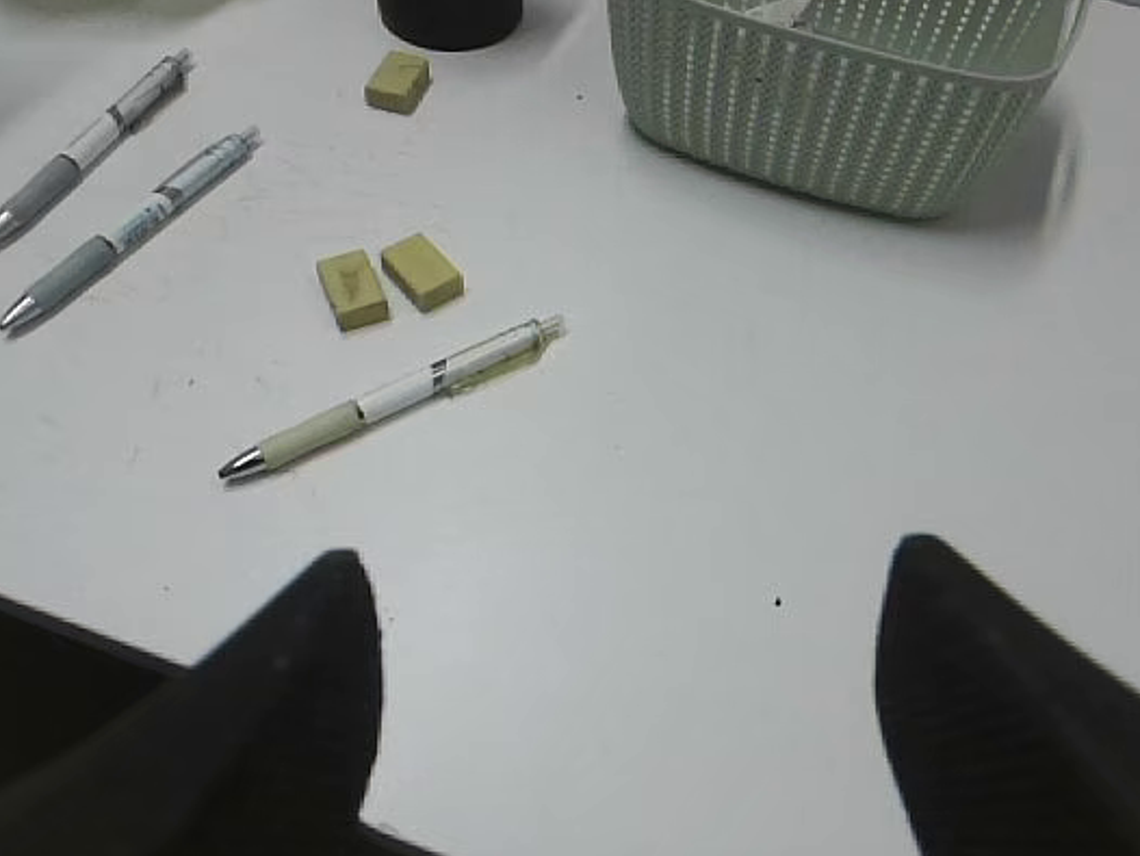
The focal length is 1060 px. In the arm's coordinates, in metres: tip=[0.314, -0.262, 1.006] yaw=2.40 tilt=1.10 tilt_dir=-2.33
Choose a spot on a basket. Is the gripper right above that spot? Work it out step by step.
Basket: pixel (848, 55)
Going straight down, the gripper lands: below the picture
Offset right in the picture ≈ 0.099 m
Offset up in the picture ≈ 0.325 m
Picture right, in the arm's axes = (cos(yaw), sin(yaw)) = (cos(2.40), sin(2.40)) = (-0.737, 0.675)
Picture up, in the arm's axes = (-sin(yaw), cos(yaw)) = (-0.675, -0.737)
Move = offset right × picture right + offset up × picture up = 0.099 × (-0.737, 0.675) + 0.325 × (-0.675, -0.737) = (-0.292, -0.173) m
New position = tip + move = (0.314, -0.262) + (-0.292, -0.173) = (0.022, -0.435) m
Length of the move = √((-0.292)² + (-0.173)²) = 0.339 m
Lined up (within 0.02 m)? 0.339 ≥ 0.02, so no
